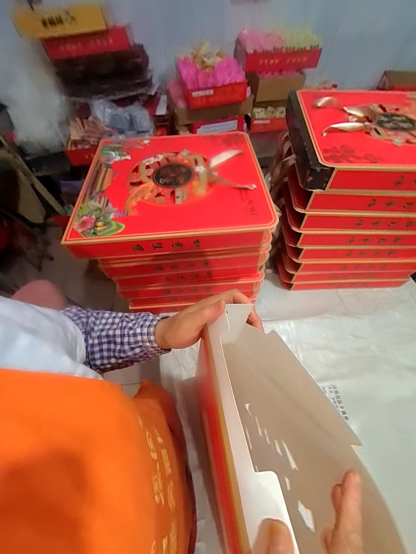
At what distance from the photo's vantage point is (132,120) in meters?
1.03

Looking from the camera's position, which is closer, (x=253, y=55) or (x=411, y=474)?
(x=411, y=474)

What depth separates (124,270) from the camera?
57.9 centimetres

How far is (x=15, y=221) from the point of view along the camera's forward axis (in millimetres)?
1402

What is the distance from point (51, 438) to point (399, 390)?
0.85 meters

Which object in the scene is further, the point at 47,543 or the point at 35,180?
the point at 35,180

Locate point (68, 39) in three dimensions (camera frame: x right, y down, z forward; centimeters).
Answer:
(-57.8, -98.8, 87.9)

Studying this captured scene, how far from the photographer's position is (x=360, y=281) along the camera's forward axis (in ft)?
2.57

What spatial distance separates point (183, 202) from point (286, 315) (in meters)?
0.54

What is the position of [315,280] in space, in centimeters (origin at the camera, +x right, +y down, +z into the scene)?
(39.3, 1.2, 77.2)

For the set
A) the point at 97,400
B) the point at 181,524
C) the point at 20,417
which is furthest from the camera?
the point at 181,524

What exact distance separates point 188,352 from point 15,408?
0.53 meters

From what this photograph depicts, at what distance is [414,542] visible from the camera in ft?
1.48

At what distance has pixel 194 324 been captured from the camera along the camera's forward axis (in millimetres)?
260

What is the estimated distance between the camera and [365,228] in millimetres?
584

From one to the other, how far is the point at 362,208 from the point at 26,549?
0.73 meters

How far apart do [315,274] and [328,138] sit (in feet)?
1.34

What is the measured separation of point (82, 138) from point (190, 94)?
56.1 cm

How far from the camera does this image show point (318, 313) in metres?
0.76

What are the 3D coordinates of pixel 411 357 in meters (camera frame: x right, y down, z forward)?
(0.648, 0.257, 0.672)

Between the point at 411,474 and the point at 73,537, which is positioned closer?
the point at 73,537

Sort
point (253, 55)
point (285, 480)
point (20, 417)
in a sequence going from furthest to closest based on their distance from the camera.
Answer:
point (253, 55) > point (285, 480) > point (20, 417)

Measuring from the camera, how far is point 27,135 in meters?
1.32
